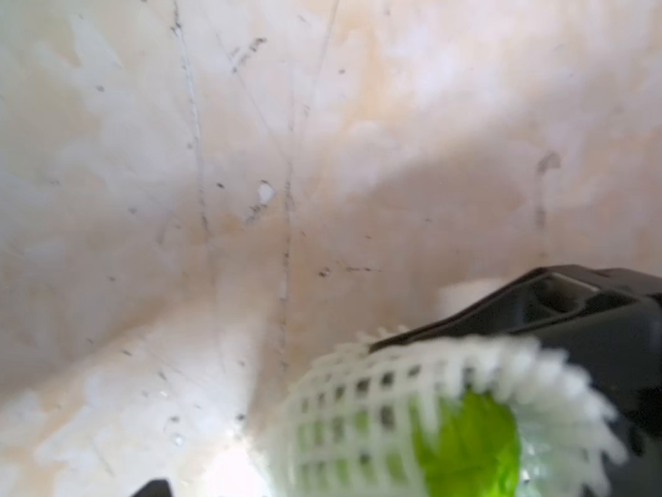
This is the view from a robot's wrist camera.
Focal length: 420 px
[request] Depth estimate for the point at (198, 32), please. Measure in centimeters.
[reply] The point at (198, 32) sits about 14.9 cm away.
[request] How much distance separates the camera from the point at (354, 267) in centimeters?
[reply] Close to 16.9 cm.
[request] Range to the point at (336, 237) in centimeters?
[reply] I'd say 16.6 cm.
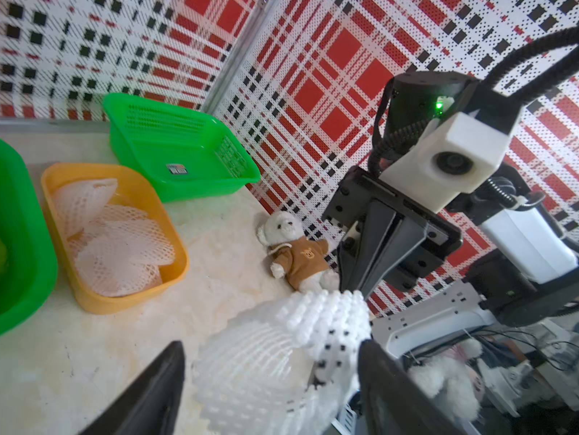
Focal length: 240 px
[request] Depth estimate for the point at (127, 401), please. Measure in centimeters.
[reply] The point at (127, 401) sits about 6.1 cm away.
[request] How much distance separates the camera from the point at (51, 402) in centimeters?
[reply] Close to 25.7 cm.
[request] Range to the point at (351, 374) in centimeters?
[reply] I'd say 9.9 cm.
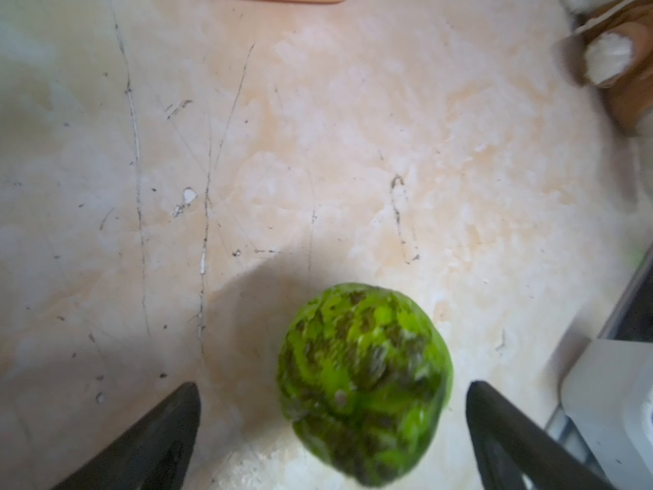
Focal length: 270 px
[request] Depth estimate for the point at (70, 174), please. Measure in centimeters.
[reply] The point at (70, 174) sits about 12.5 cm away.
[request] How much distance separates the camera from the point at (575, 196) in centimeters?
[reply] Close to 26.3 cm.
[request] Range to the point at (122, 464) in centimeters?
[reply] I'd say 6.4 cm.
